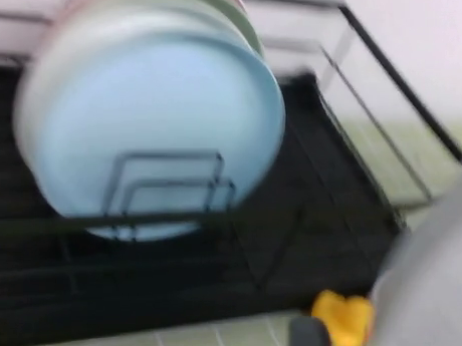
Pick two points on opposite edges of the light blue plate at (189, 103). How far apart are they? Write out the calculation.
True size ≈ 19.0 cm
Opposite edges: (42, 128), (283, 116)
Size in the image = √((283 − 42)² + (128 − 116)²) = 241 px
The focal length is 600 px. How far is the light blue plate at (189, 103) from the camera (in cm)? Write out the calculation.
Distance from the camera = focal length × true size / size in the image = 600 × 19.0 / 241 = 47.3 cm
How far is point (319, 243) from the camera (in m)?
0.59
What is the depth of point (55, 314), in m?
0.42
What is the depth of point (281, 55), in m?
0.67
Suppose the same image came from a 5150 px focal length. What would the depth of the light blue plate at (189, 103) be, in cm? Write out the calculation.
Distance from the camera = focal length × true size / size in the image = 5150 × 19.0 / 241 = 406.0 cm
